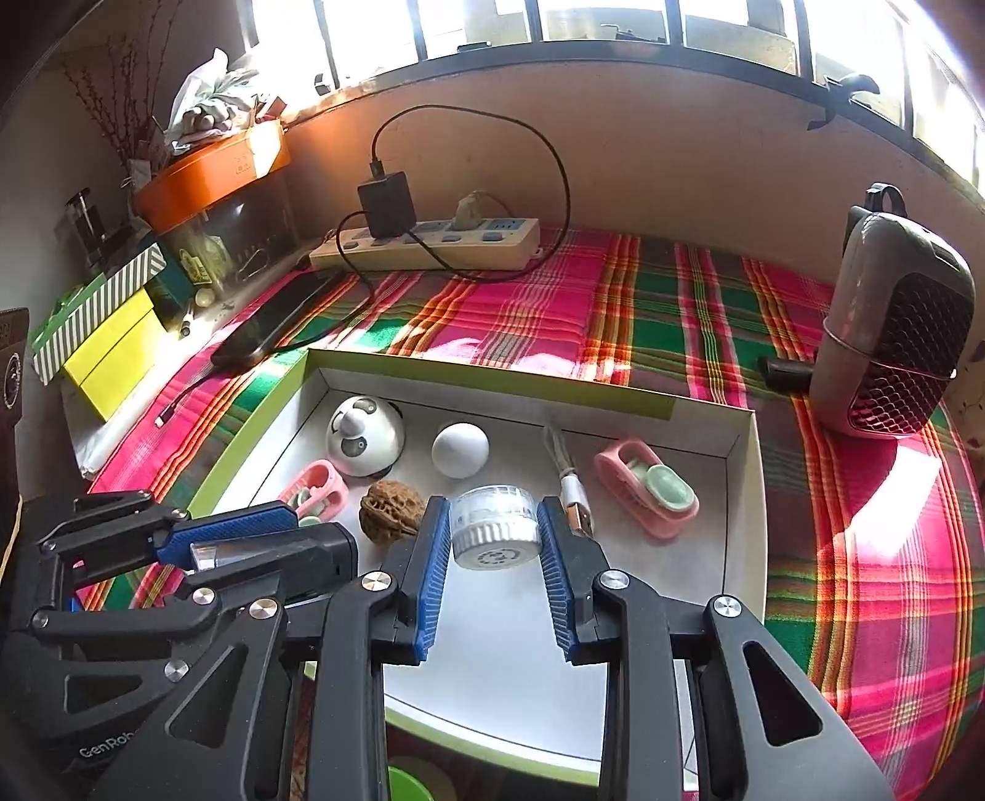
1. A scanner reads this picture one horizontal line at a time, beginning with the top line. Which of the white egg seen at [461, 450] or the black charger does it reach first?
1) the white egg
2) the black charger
2) the black charger
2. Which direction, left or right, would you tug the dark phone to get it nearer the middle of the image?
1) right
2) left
1) right
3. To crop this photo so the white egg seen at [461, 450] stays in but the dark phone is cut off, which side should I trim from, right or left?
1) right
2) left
2) left
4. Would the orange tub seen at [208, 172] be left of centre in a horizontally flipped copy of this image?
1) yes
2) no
2) no
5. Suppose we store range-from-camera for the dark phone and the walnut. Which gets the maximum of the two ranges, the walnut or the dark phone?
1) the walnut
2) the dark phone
2) the dark phone
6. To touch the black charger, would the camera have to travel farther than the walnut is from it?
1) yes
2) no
1) yes
